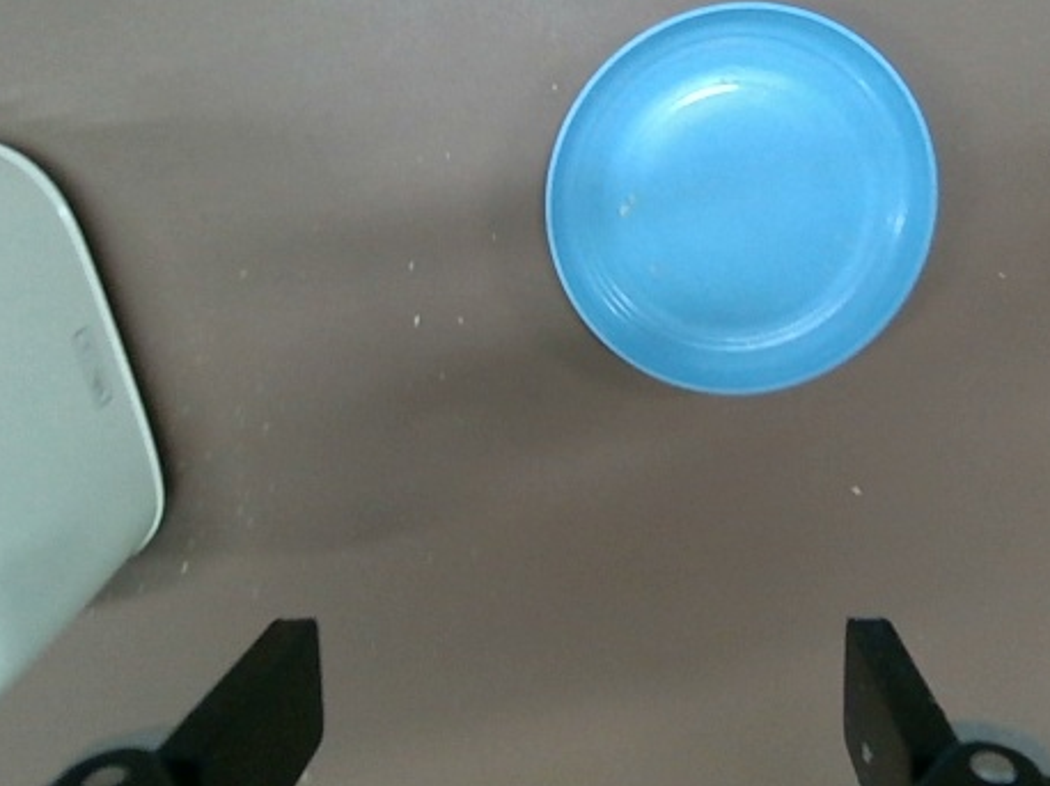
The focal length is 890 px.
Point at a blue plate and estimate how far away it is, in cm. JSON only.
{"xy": [743, 166], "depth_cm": 45.8}
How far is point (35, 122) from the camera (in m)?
0.430
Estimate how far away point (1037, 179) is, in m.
0.481
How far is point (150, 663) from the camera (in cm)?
51.6
